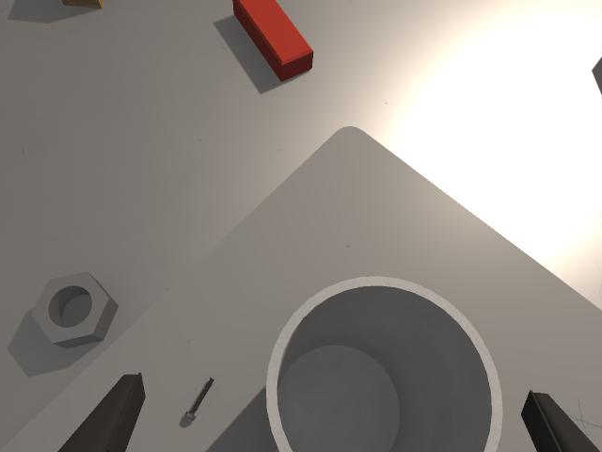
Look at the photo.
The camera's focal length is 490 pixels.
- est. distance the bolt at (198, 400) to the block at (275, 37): 218 millimetres
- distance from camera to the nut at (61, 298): 244 millimetres
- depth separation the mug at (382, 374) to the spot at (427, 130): 66 millimetres
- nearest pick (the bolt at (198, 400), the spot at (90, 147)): the bolt at (198, 400)
